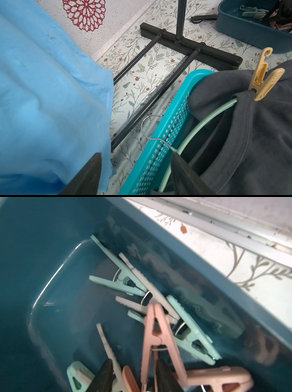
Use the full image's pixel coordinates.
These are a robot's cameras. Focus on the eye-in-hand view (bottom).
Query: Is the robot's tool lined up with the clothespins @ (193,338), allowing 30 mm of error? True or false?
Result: False.
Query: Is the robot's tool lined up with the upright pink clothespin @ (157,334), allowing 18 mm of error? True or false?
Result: False.
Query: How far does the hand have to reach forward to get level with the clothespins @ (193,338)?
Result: 10 mm.
